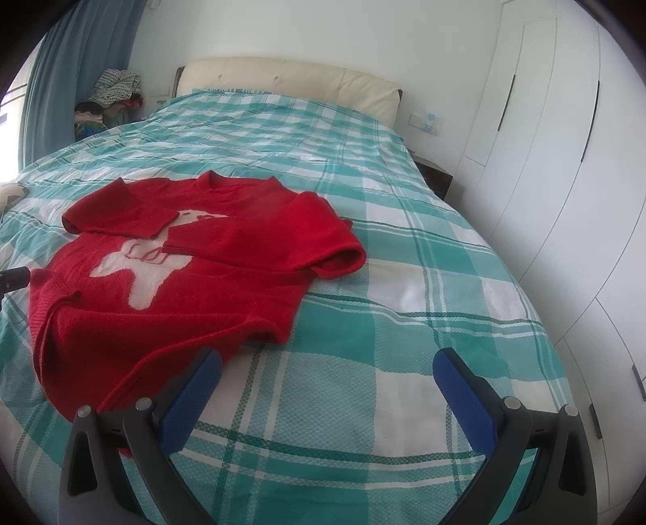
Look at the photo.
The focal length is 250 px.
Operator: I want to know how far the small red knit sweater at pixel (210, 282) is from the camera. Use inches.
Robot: Around 8.6 inches
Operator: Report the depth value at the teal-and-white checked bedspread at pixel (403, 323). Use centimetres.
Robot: Around 25.3 centimetres
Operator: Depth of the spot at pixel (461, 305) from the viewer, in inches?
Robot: Around 11.1 inches
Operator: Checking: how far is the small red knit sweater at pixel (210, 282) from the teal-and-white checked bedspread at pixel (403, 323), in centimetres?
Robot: Around 20.1 centimetres
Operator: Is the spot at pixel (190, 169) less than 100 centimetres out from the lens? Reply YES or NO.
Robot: YES
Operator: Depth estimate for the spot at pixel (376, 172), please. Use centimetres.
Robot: Around 69.9 centimetres
